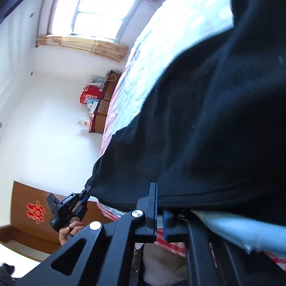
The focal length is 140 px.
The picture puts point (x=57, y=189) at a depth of 1.75 metres.
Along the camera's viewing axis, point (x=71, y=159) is 2.04 metres out.
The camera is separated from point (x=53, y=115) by 2.17 metres.
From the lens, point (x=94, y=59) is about 2.14 metres away.
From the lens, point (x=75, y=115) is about 2.36 metres away.
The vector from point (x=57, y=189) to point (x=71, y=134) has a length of 1.00 metres.
